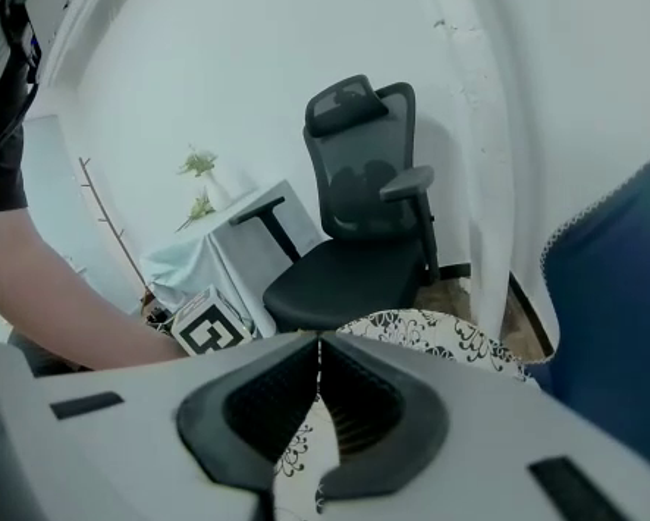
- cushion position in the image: 212,323
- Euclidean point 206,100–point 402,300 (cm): 143
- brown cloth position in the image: Not in view.
